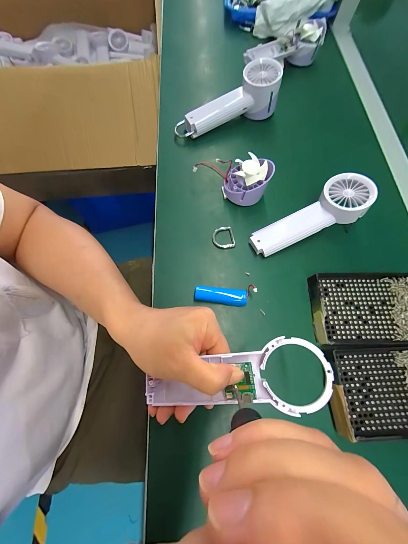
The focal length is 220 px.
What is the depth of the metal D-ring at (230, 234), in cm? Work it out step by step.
Edge pixels: (211, 239), (234, 239)
Physical size: about 3.4 cm
Size in the image = 234 - 211 = 23 px
Depth = focal length * physical size / size in the image = 220 * 3.4 / 23 = 32.5 cm
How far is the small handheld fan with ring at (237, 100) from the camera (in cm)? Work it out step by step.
Edge pixels: (182, 138), (276, 60)
Physical size: about 20.9 cm
Size in the image = sqrt((276 - 182)^2 + (138 - 60)^2) = 122 px
Depth = focal length * physical size / size in the image = 220 * 20.9 / 122 = 37.7 cm
